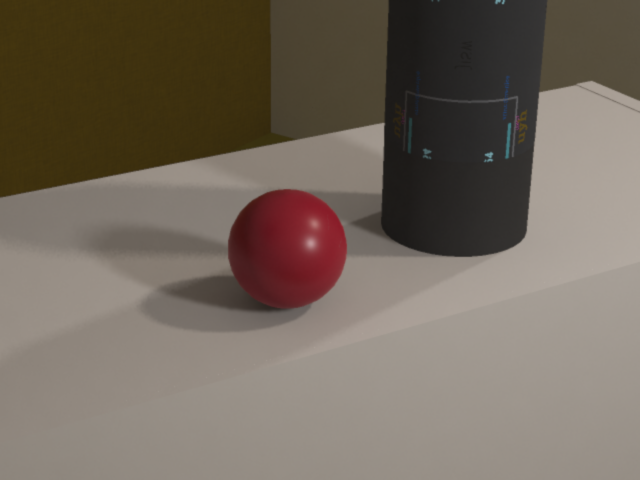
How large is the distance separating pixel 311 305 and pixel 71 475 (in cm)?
11.1

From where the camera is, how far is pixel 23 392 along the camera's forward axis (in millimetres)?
421

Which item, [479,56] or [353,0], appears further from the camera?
[353,0]

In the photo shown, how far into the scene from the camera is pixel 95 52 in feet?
11.754

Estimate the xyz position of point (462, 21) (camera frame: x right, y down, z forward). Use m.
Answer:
(0.052, -0.079, 0.474)

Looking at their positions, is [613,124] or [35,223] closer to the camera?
[35,223]

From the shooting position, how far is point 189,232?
0.532m

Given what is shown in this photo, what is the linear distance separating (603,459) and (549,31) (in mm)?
3202

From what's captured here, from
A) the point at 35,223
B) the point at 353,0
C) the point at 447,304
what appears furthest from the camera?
the point at 353,0

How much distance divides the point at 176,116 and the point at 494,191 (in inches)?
137.30

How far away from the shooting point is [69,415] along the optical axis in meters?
0.409

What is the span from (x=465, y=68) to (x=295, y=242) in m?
0.095

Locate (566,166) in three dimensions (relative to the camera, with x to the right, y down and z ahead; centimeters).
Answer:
(11.3, -3.4, 60.2)

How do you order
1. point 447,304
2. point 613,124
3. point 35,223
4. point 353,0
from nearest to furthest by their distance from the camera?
point 447,304, point 35,223, point 613,124, point 353,0

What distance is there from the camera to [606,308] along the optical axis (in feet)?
1.683

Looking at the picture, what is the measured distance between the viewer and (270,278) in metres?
0.452

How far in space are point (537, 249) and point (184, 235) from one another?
142 mm

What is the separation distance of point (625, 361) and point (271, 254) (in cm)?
16.9

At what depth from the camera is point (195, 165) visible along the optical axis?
59.7 centimetres

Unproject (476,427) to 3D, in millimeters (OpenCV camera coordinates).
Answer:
(60, 72, 501)

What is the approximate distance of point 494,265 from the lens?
50.8cm

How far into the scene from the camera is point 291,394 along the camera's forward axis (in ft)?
1.465
